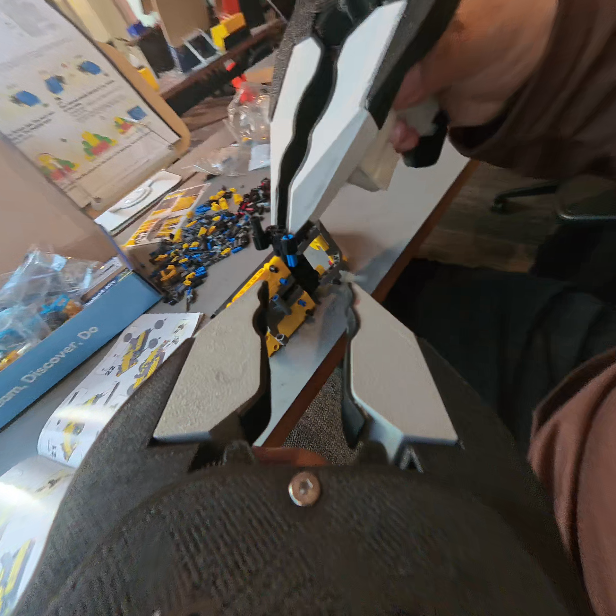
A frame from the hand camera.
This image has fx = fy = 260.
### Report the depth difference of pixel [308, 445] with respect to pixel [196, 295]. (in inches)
19.4 inches

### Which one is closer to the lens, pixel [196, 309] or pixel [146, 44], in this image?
pixel [196, 309]

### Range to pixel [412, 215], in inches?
12.4 inches

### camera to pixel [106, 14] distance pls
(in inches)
179.0 inches

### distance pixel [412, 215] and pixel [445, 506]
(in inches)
12.7 inches

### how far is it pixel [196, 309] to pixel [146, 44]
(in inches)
211.4 inches

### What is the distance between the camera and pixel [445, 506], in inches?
1.9 inches

